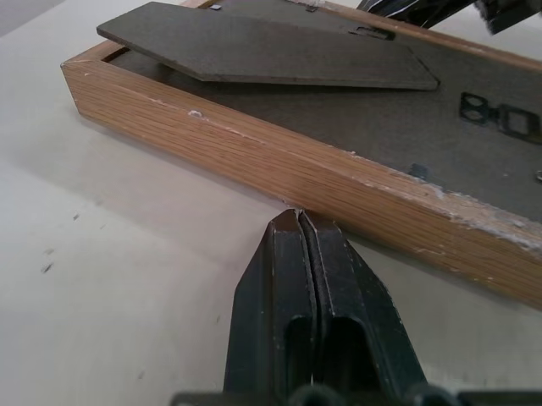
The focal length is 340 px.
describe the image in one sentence A black gripper points at the edge of a wood-rimmed frame lying with its dark backing up, with a flat stand flap raised slightly off the back.
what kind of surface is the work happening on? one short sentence It's a pale, off-white flat surface with some dark marks on it.
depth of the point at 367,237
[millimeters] ~97 millimeters
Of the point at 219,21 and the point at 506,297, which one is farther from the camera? The point at 219,21
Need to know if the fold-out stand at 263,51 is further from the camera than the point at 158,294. Yes
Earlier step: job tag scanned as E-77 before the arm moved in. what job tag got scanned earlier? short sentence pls The scanned job tag was E-77.
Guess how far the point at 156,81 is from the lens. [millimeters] ~103 millimeters
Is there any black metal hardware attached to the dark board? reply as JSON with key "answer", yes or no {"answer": "yes"}
